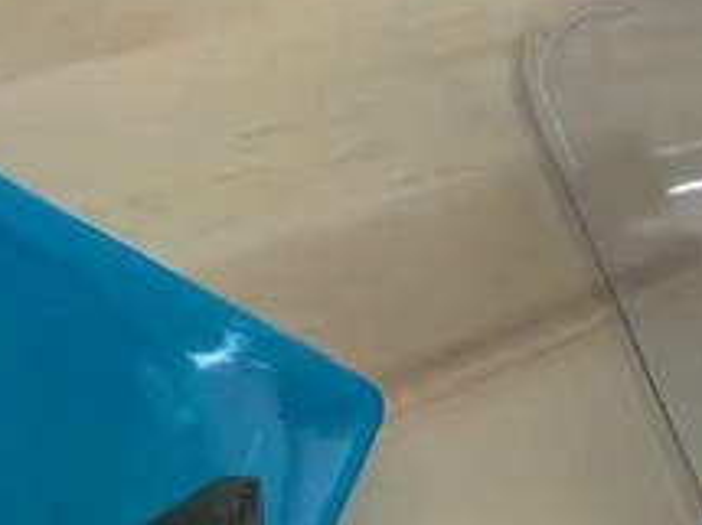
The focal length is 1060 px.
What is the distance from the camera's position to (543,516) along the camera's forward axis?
20.7cm

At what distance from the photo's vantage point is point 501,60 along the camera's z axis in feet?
0.787

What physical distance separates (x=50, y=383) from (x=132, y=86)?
2.37 inches

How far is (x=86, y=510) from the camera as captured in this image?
0.568 feet

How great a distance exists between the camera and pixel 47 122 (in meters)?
0.197

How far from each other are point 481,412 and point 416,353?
1.8 cm

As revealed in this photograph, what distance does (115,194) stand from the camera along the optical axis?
7.75 inches

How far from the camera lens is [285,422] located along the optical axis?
0.630ft

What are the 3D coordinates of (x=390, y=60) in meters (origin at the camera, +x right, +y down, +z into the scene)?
(0.009, -0.043, 0.229)

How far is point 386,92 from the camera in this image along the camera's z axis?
0.226 meters

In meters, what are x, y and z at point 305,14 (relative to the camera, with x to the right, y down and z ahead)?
(-0.009, -0.051, 0.225)

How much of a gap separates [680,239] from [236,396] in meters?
0.114

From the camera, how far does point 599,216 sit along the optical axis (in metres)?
0.236

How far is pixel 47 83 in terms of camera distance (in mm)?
199

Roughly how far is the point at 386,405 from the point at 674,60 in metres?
0.120

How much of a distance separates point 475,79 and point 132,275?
91 millimetres

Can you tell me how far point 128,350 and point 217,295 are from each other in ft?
0.067

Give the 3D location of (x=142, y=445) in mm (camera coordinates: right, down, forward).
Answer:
(-36, 32, 181)
